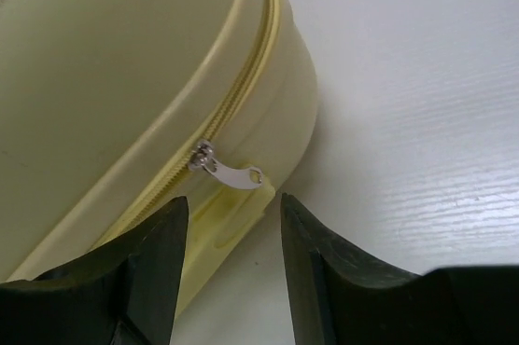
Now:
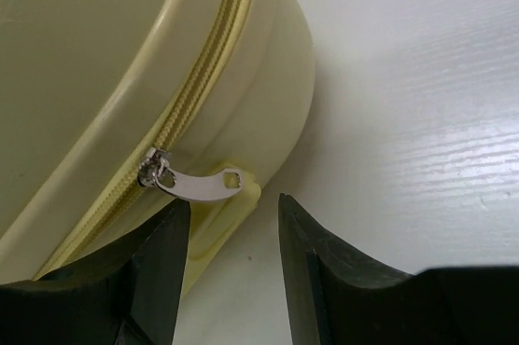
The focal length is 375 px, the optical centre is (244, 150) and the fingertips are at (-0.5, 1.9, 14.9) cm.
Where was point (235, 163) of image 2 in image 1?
[256, 165]
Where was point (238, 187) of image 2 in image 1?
[259, 183]
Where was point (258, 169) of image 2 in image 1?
[271, 175]
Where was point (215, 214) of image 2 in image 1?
[239, 205]
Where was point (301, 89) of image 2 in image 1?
[309, 109]
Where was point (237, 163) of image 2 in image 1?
[257, 166]
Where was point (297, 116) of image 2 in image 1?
[304, 131]
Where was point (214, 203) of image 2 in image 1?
[241, 193]
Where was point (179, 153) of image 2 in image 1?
[218, 148]
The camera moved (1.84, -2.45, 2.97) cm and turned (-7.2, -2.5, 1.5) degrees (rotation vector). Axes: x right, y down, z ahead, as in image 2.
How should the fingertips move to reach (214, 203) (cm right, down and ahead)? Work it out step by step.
Same point in image 1: (241, 193)
Lens distortion: small
Without the rotation = (241, 193) rotated by (7.2, 2.5, -1.5) degrees = (258, 146)
Disparity in y = 146 − 203 = -57 px
Pixels from centre = 146 − 150 = -4 px
Depth = (focal length × move down − pixels from centre × move ahead) / disparity = (375 × (-2.45) − (-4) × 2.97) / (-57) = (-918.75 − (-11.88)) / (-57) = -906.87 / (-57) = 15.9 cm
Right of the camera = (x − centre x) × depth / focal length = (214 − 244) × 15.9 / 375 = -1.3 cm
Down from the camera = (y − centre y) × depth / focal length = (203 − 150) × 15.9 / 375 = 2.2 cm
From the fingertips = (right, down, depth) − fingertips = (-1.3, 2.2, 15.9) − (-0.5, 1.9, 14.9) = (-0.8, 0.3, 1.0) cm
If I closed now, would that point be between the fingertips? yes
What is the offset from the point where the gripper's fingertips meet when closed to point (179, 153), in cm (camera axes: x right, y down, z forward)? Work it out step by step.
Same point in image 1: (218, 148)
Lens distortion: small
Without the rotation = (218, 148) rotated by (7.2, 2.5, -1.5) degrees = (234, 101)
Disparity in x = 234 − 179 = 55 px
Pixels from centre = 234 − 244 = -10 px
Depth = (focal length × move right − pixels from centre × move ahead) / disparity = (375 × 1.84 − (-10) × 2.97) / 55 = (690 − (-29.7)) / 55 = 719.7 / 55 = 13.1 cm
Right of the camera = (x − centre x) × depth / focal length = (179 − 244) × 13.1 / 375 = -2.3 cm
Down from the camera = (y − centre y) × depth / focal length = (153 − 150) × 13.1 / 375 = 0.1 cm
From the fingertips = (right, down, depth) − fingertips = (-2.3, 0.1, 13.1) − (-0.5, 1.9, 14.9) = (-1.8, -1.8, -1.8) cm
If I closed now, would that point be between the fingertips? no
